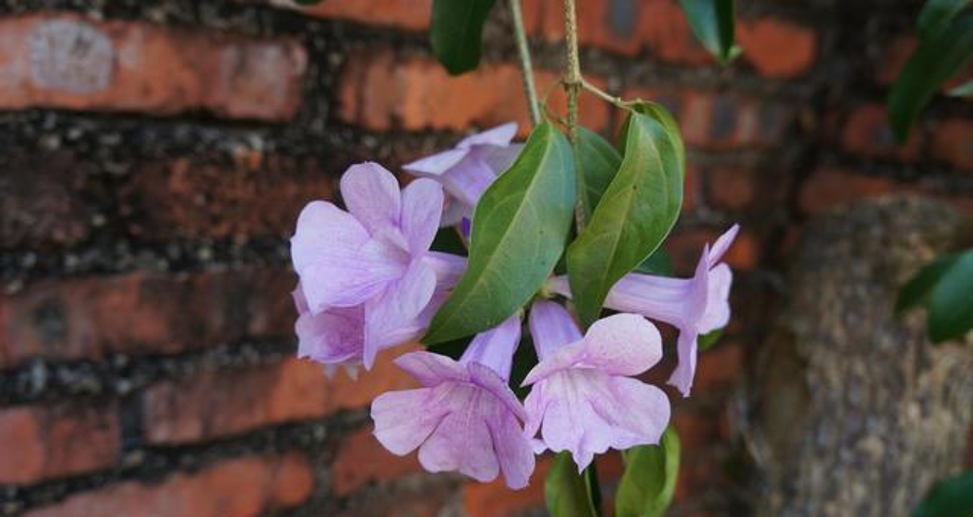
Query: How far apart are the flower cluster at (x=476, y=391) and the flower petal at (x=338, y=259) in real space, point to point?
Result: It comes to 6.7 centimetres.
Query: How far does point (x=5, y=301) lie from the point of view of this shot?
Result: I'd say 70.4 centimetres.
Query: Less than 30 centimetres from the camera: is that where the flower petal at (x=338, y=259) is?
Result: nope
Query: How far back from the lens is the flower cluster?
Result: Roughly 50.1 centimetres from the viewpoint.
